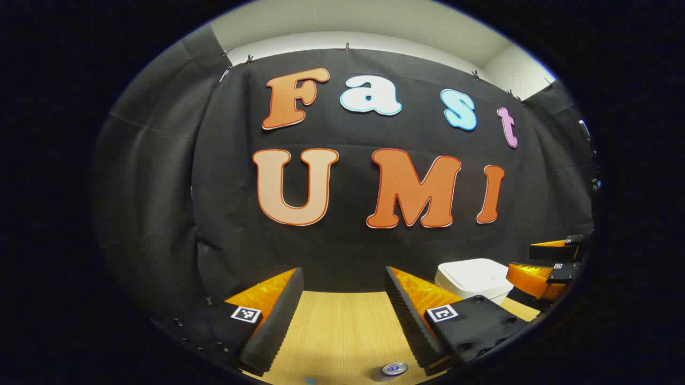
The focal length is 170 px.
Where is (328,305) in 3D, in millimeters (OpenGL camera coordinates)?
(-48, -459, -508)

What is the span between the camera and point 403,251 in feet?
1.824

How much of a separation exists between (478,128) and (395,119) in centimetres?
40.3

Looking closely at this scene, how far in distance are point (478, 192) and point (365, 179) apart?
18.57 inches

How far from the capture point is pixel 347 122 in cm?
53.8

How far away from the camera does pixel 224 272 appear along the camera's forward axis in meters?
0.524

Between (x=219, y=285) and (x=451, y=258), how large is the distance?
0.982 metres

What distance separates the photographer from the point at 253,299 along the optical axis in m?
0.084

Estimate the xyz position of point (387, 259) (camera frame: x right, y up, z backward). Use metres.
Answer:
(0.165, -0.261, -0.562)

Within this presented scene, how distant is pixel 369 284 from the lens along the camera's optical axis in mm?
576

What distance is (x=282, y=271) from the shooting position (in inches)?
22.88

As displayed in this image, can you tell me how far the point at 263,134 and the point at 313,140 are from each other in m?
0.206

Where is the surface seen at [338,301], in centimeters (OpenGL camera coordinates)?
(-1.3, -45.9, -54.0)

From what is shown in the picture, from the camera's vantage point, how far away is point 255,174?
0.589 meters

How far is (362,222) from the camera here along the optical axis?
555 millimetres

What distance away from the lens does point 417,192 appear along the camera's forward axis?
53.3 centimetres

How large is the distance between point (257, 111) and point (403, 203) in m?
0.695

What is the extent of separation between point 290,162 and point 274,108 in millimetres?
275
